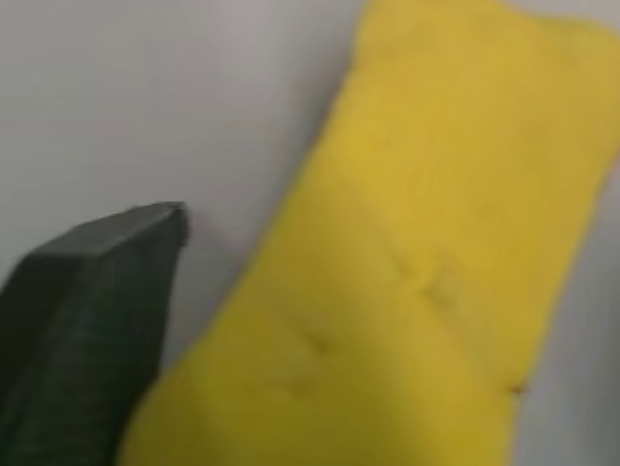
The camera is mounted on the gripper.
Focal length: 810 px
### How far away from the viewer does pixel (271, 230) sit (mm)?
85 mm

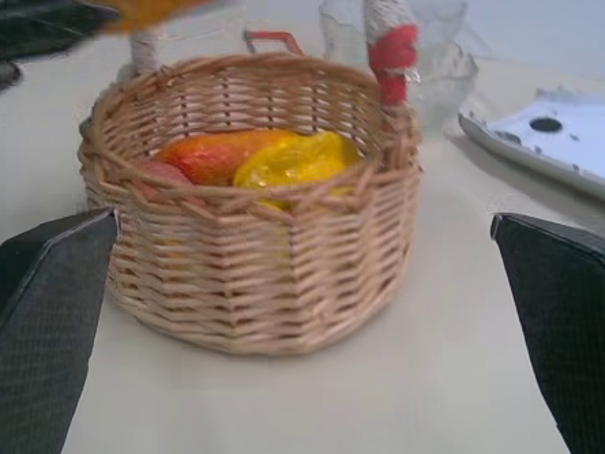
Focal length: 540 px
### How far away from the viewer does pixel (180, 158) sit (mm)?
357 mm

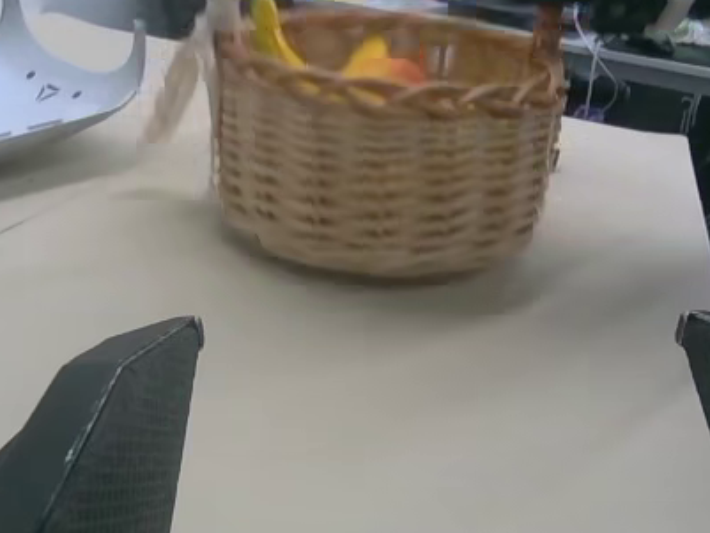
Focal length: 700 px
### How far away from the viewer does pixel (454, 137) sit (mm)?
322 mm

